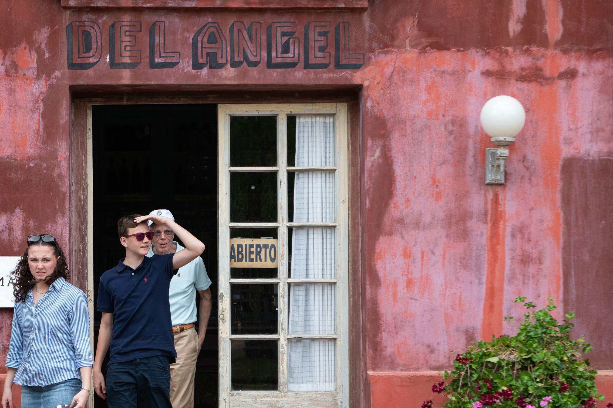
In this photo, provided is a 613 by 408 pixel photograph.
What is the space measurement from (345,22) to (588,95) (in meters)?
1.69

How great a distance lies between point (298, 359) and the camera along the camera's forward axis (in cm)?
660

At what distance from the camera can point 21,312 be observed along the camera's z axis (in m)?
5.17

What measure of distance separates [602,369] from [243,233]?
2565mm

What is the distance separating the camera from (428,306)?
6.32m

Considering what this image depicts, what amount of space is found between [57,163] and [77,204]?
36 centimetres

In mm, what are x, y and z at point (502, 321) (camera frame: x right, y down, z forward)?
(1291, 782, 6365)

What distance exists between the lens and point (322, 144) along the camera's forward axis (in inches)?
262

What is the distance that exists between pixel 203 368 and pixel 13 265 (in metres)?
3.48

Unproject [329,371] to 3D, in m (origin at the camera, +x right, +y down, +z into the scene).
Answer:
(0.16, 1.18, 6.64)

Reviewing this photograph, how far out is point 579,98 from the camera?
652 cm

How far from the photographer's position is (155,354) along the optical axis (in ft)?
18.5

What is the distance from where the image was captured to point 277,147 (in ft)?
21.7

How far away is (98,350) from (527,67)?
3.38 m

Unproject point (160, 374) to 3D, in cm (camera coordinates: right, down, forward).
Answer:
(-88, 103, 563)

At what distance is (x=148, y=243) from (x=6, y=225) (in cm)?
110

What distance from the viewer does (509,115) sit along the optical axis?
608 cm

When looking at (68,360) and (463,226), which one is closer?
(68,360)

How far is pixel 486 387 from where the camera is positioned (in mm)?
5665

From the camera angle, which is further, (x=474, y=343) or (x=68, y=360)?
(x=474, y=343)
